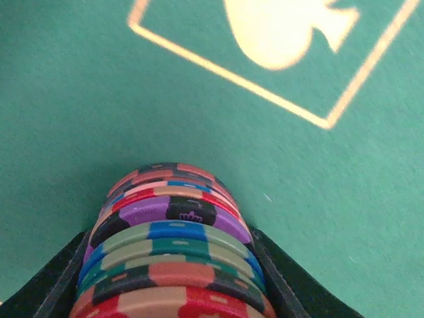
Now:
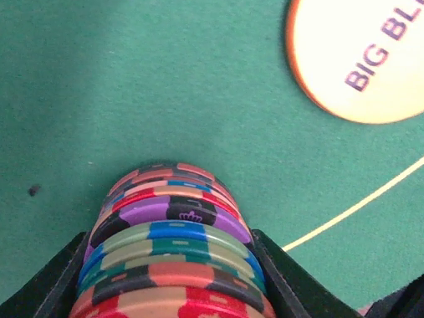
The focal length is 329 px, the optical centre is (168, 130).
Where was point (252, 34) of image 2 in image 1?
out of view
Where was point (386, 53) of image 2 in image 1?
out of view
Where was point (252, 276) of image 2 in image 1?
on the gripper
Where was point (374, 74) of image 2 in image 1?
out of view
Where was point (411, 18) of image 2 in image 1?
out of view
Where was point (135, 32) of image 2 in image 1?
out of view
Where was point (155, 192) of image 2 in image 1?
moved
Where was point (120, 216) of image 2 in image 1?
on the gripper
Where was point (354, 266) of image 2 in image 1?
out of view
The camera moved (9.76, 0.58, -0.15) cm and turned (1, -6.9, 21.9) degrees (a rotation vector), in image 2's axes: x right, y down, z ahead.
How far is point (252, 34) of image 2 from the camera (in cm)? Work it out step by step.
Same point in image 1: out of view, so can't triangulate
Depth by eye ≈ 8.0 cm
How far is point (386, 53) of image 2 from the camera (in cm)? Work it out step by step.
Same point in image 1: out of view, so can't triangulate
Depth by eye ≈ 7.9 cm
